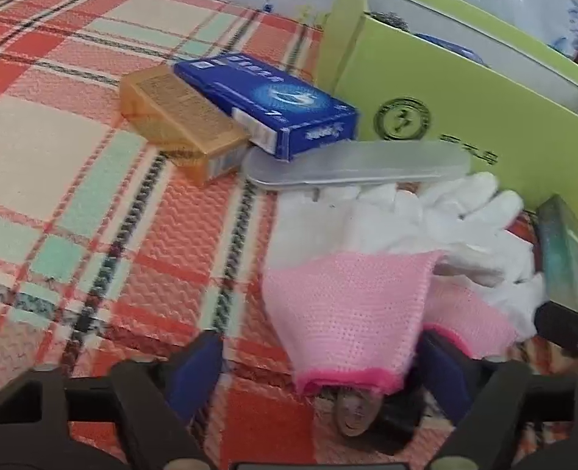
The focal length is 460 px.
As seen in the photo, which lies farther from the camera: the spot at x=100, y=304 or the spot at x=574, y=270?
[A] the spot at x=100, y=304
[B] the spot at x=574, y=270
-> B
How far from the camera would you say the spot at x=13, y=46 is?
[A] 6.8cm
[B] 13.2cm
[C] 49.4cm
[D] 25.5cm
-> D
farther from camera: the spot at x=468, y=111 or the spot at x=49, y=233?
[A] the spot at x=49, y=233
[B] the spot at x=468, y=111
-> B
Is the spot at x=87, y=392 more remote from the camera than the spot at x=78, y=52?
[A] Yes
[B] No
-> B
